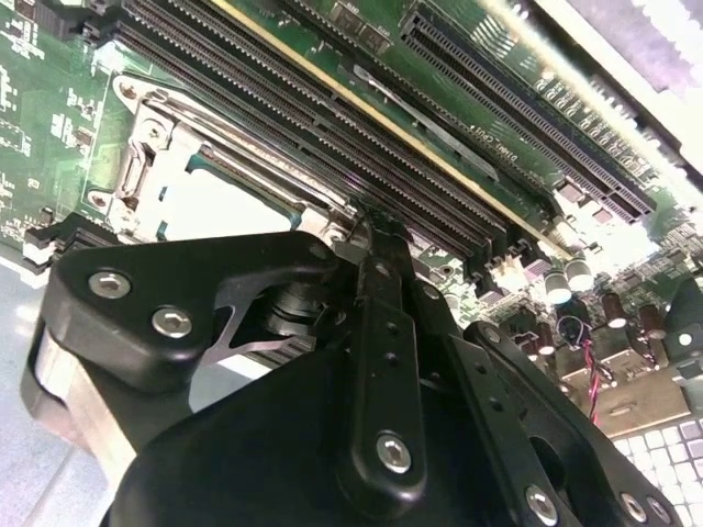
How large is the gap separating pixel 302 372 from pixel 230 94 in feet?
0.29

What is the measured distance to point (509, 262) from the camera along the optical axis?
5.63 inches

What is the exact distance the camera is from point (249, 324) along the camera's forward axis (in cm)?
11.0

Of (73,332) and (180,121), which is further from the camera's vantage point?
(180,121)

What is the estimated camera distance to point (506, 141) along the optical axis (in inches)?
5.10

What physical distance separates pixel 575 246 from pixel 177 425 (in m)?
0.13

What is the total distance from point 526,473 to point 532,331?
0.11 metres

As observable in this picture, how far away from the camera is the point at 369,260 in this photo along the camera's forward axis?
4.74 inches

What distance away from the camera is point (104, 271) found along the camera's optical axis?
0.07 m

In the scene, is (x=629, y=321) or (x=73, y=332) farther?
(x=629, y=321)

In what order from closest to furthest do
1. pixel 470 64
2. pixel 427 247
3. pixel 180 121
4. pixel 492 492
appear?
pixel 492 492 → pixel 470 64 → pixel 180 121 → pixel 427 247

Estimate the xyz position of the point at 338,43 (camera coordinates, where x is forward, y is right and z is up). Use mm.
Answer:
(115, -3, 58)

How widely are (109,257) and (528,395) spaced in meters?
0.09

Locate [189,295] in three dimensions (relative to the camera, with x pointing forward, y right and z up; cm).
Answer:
(7.9, -2.9, -0.6)

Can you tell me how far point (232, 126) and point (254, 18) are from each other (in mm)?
35

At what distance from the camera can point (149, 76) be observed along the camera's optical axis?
0.13 m

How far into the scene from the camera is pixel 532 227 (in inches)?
5.26

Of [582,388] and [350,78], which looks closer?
[350,78]

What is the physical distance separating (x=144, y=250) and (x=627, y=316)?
168 mm

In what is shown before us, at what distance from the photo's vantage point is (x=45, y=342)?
0.233 feet

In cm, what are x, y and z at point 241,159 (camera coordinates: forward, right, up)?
(14.3, -3.6, 3.3)

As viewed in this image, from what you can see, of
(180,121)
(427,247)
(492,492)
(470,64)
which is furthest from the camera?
(427,247)

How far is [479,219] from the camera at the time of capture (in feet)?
0.48
